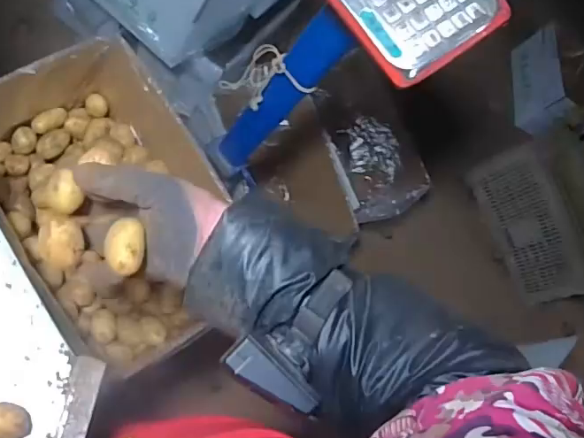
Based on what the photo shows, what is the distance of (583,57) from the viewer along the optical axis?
7.080 ft

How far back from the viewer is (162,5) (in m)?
1.016

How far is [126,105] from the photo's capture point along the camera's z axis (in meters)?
0.795

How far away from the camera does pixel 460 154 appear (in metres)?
1.616

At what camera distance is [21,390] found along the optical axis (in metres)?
0.476

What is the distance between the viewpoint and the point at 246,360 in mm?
352

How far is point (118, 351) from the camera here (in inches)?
28.50

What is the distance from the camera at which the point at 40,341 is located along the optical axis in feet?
1.663
